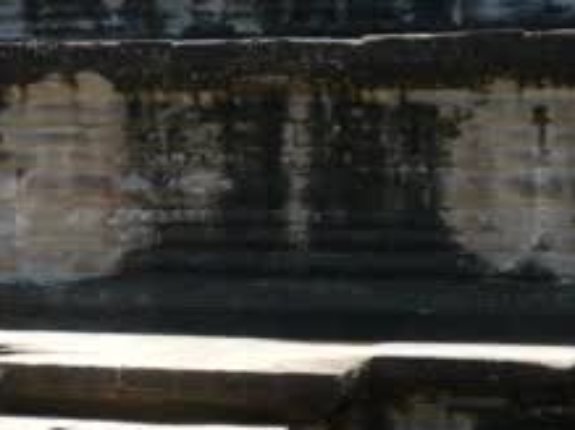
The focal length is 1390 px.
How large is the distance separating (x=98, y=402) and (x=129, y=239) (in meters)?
2.64

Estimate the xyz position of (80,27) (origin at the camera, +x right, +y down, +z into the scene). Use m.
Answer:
(-1.98, -1.79, 13.19)

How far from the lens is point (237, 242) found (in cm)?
1034

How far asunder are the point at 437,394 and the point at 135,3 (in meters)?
5.79

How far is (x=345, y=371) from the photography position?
7.94m

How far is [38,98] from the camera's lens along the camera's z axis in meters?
10.6

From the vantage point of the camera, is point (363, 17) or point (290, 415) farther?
point (363, 17)

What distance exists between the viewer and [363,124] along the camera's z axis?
10093 millimetres

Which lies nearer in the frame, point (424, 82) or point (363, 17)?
point (424, 82)

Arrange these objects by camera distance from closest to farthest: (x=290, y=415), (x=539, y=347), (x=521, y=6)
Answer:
(x=290, y=415) → (x=539, y=347) → (x=521, y=6)

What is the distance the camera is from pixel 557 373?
8488 millimetres

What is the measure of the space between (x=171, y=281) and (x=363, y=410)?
2235 mm

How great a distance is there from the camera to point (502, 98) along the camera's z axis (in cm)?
994

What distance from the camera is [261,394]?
7.76m

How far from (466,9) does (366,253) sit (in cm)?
309

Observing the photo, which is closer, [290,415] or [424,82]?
[290,415]

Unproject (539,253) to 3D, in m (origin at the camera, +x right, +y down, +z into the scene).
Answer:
(1.75, 0.27, 9.94)

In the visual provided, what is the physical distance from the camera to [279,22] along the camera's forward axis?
495 inches

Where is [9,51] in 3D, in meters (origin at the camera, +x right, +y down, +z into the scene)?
(-2.12, -1.26, 10.50)

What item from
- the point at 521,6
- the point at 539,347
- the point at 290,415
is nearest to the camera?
the point at 290,415

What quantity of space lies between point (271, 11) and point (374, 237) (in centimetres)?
331

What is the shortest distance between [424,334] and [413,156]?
1.28m

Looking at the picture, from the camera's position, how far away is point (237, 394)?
7814mm
